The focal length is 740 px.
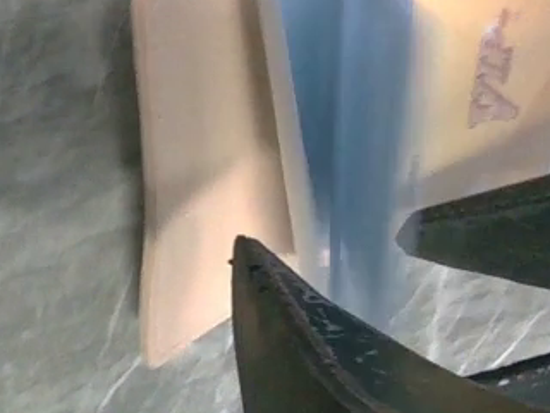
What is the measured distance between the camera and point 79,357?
0.198 metres

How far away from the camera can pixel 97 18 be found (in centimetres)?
15.1

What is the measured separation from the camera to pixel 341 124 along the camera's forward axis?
0.194 m

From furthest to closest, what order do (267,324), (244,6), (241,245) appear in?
1. (244,6)
2. (241,245)
3. (267,324)

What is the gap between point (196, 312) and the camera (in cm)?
21.1

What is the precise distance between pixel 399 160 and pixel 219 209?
0.049 metres

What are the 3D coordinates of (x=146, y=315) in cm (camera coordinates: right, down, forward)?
(-3.5, 3.0, 20.2)

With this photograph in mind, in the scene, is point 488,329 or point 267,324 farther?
point 488,329

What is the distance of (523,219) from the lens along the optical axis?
0.178 metres

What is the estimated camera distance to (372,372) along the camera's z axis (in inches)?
3.34

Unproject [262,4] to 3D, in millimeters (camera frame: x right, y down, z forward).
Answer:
(-3, -46, 168)

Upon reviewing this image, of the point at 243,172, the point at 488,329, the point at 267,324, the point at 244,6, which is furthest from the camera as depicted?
the point at 488,329

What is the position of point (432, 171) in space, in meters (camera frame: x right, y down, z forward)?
(0.041, -0.010, 0.212)

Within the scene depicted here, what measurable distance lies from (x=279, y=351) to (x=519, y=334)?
0.250m

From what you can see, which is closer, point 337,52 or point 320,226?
point 337,52

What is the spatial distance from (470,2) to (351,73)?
3.2 cm

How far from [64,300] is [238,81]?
7.0cm

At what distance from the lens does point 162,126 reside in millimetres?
171

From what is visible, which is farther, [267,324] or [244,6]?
[244,6]

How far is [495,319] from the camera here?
31.1 centimetres

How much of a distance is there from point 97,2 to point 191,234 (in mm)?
69

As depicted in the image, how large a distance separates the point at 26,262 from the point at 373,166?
0.092 meters

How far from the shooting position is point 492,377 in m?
0.336
